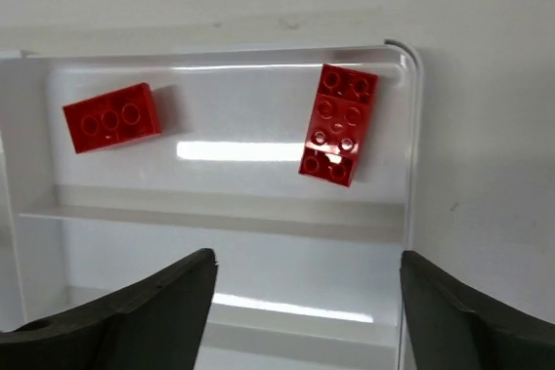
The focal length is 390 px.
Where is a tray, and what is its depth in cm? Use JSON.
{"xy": [298, 359], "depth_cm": 26.8}
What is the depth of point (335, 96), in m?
0.21
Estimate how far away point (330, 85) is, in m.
0.21
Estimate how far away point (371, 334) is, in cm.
25.3
